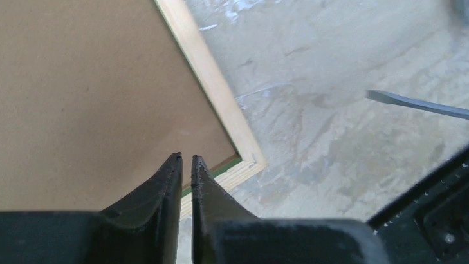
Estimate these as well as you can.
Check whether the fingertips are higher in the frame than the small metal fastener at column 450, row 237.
Yes.

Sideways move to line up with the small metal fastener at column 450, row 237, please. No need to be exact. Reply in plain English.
About 26 centimeters right, I think.

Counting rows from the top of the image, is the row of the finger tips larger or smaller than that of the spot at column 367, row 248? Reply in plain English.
The row number is smaller for the finger tips.

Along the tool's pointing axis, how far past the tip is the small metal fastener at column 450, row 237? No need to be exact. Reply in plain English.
That'd be 1 centimeter.

